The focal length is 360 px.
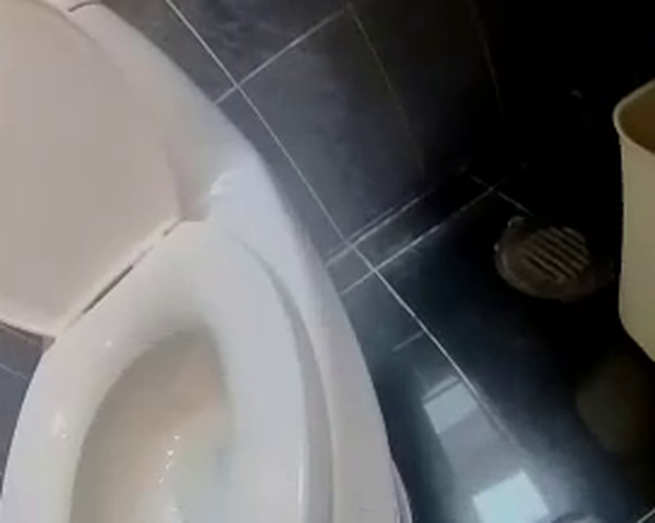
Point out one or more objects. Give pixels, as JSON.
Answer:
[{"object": "toilet seat", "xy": [258, 372]}]

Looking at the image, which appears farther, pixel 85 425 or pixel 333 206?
pixel 333 206

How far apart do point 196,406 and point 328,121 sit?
54.7 cm

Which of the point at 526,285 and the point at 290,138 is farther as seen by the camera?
the point at 290,138

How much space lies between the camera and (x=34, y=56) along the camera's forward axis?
28.4 centimetres

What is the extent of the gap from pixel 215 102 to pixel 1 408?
2.268ft

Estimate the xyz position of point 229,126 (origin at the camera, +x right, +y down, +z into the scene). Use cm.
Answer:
(-12.8, -19.0, 49.2)

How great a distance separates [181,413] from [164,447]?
0.052m

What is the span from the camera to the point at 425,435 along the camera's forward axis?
513 millimetres

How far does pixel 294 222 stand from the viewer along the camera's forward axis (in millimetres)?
336

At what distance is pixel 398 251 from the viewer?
2.556 feet

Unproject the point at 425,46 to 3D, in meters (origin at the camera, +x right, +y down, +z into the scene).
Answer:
(0.189, -0.403, 0.674)

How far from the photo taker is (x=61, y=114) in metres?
0.312

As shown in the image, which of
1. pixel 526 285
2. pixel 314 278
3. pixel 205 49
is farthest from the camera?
pixel 526 285

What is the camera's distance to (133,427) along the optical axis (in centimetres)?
35.0

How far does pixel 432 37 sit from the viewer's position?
66.8cm

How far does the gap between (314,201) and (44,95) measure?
529 millimetres

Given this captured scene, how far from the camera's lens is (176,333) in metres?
0.331
